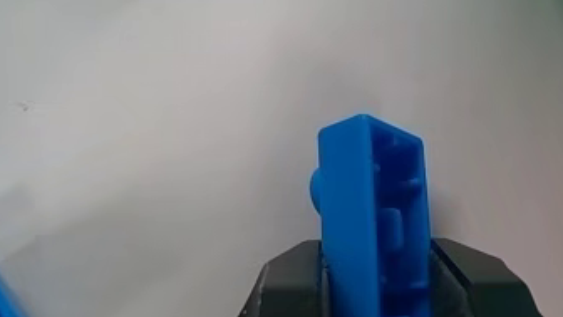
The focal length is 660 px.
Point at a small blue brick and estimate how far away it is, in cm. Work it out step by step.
Location: (376, 225)
Edge pixels: (323, 230), (430, 223)
Size in the image = √((430 - 323)² + (230 - 223)²) = 107 px
Physical size ≈ 1.6 cm
Depth = focal length · physical size / size in the image = 660 · 1.6 / 107 = 9.9 cm
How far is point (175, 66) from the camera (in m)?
0.123
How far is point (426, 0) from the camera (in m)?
0.129
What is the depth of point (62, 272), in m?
0.110
